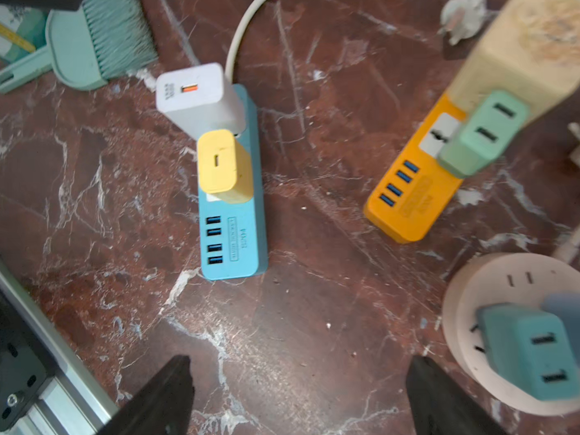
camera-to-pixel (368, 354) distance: 23.1 cm.
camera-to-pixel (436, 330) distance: 22.4 cm.
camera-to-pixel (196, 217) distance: 27.1 cm.
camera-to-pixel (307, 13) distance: 27.6 cm.
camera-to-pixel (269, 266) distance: 25.3 cm.
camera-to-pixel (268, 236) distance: 25.7 cm.
